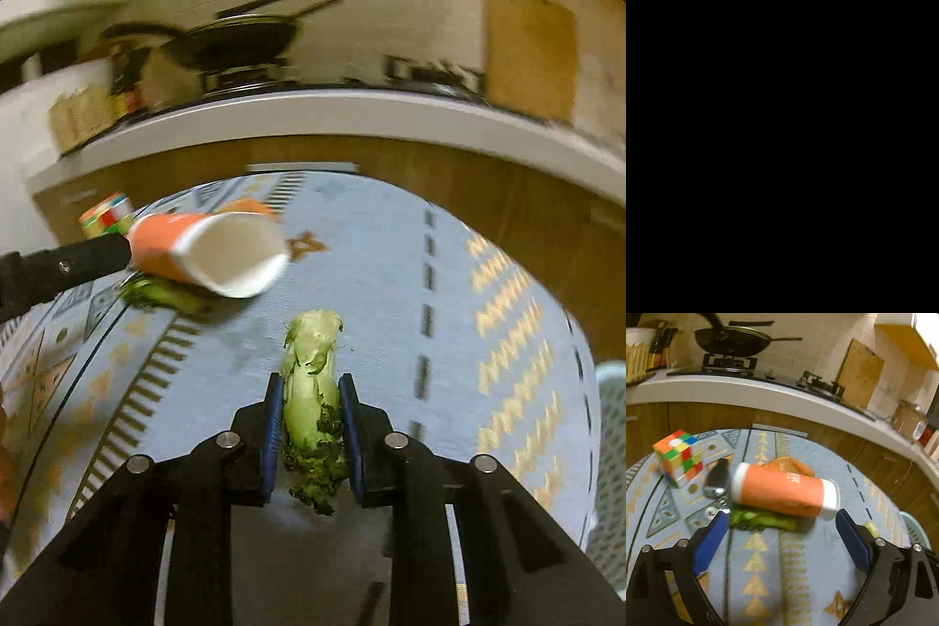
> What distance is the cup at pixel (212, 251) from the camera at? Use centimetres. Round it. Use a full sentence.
From the lens, the cup at pixel (212, 251) is about 16cm away.
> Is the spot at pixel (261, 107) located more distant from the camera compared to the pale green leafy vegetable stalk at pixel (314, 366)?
Yep.
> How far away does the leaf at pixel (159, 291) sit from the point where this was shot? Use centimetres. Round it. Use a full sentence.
From where the picture was taken, the leaf at pixel (159, 291) is about 20cm away.
